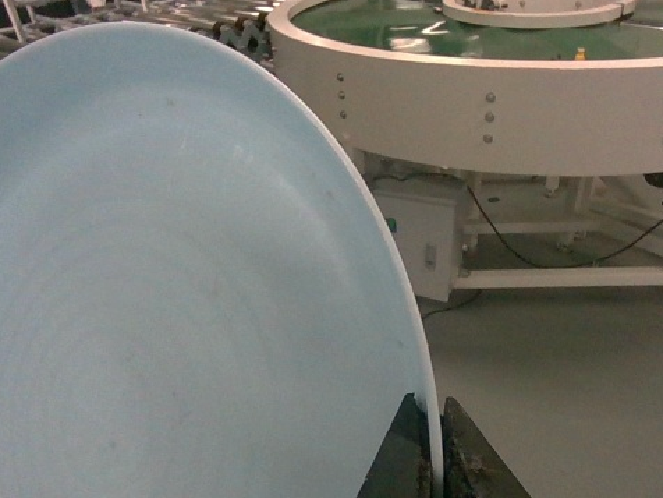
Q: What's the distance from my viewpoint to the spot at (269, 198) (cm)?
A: About 12.3 cm.
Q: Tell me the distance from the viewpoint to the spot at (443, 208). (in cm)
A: Roughly 142.4 cm.
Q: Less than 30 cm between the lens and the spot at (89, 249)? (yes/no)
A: Yes
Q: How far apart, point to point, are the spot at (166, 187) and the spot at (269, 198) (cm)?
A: Best guess: 3.1 cm.
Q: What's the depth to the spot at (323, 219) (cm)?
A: Around 11.4 cm.
